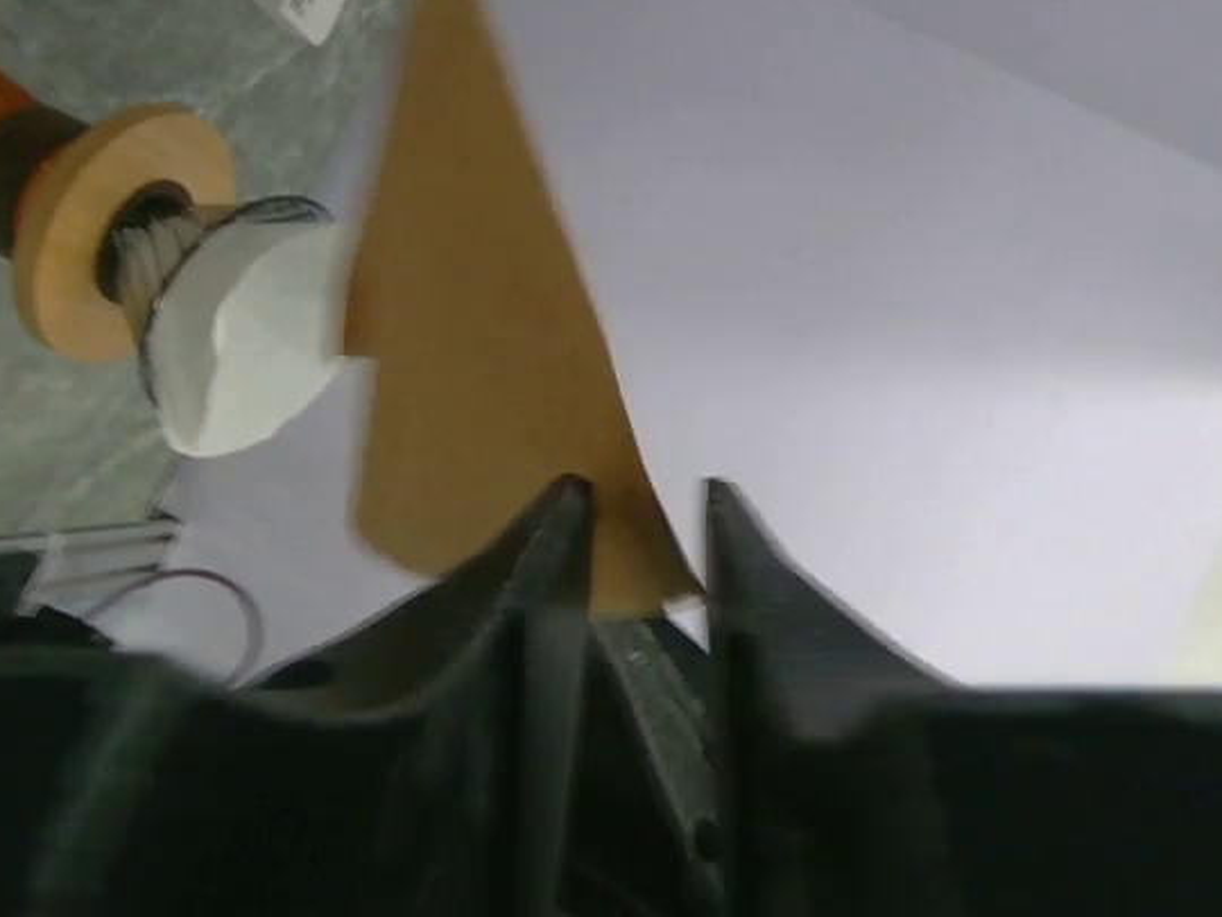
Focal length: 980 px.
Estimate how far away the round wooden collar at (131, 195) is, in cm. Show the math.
Physical span ≈ 11.2 cm
Edges: (36, 335), (188, 112)
Apparent span = √((188 - 36)² + (335 - 112)²) = 270 px
Distance from the camera = focal length · physical span / apparent span = 980 · 11.2 / 270 = 40.7 cm
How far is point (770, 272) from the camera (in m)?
0.90
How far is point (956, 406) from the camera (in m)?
0.89
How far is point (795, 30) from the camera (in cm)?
92.3
